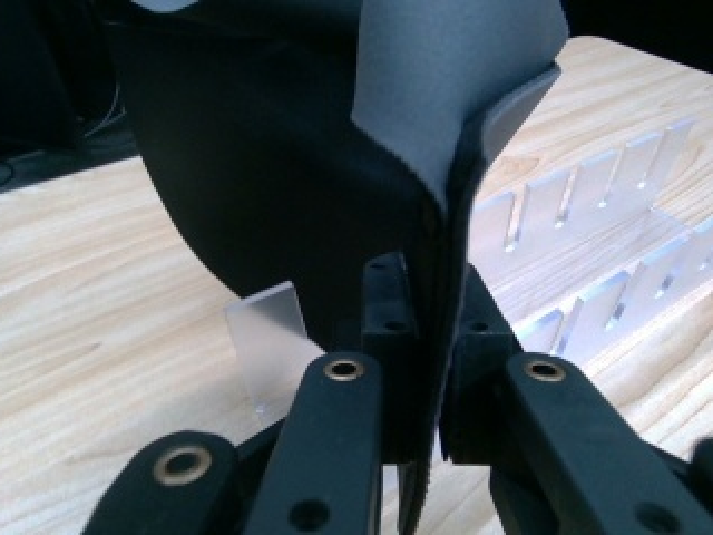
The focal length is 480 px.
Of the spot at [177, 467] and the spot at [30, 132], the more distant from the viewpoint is the spot at [30, 132].
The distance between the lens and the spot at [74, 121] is 136.5 centimeters.
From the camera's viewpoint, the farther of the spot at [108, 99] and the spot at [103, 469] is the spot at [108, 99].
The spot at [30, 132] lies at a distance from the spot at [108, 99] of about 29.1 centimeters.
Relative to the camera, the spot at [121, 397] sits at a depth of 22.4 centimeters.
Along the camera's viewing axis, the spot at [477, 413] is 7.9 centimeters out.
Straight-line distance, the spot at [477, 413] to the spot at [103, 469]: 18.3 centimeters.
